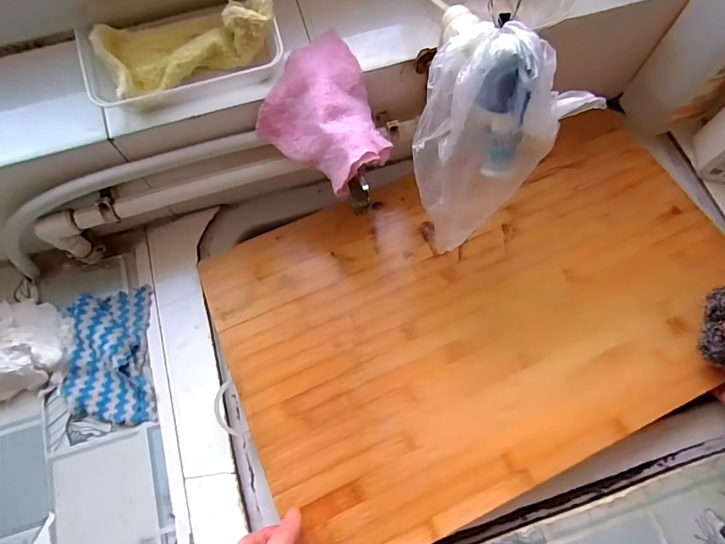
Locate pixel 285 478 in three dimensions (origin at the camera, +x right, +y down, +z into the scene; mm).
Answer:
(-70, 187, 405)

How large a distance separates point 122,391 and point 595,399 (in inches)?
18.66

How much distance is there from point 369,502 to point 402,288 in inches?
8.23

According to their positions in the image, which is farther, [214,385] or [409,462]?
[214,385]

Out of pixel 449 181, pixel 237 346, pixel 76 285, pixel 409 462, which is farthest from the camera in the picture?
pixel 76 285

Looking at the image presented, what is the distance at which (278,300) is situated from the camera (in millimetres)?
481

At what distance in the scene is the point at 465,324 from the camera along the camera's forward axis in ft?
1.505

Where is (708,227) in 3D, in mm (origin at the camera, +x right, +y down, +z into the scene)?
(393, -51, 505)

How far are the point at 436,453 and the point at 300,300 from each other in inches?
8.06

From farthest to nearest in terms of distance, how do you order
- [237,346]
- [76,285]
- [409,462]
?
1. [76,285]
2. [237,346]
3. [409,462]

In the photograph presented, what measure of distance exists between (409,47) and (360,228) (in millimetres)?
196

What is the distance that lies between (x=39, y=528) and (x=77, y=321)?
0.196m

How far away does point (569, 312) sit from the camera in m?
0.470

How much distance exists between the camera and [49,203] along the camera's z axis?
1.410 ft

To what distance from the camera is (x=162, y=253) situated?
20.35 inches

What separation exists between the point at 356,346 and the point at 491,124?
0.242 metres

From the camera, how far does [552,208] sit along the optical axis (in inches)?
20.29

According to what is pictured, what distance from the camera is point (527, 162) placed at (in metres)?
0.358

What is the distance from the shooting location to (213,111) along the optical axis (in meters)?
0.428

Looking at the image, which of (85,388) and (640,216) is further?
(640,216)

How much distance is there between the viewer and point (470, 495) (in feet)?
1.309

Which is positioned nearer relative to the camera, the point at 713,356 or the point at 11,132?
the point at 713,356

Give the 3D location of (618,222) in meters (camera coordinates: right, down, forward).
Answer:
(0.293, -0.057, 0.510)
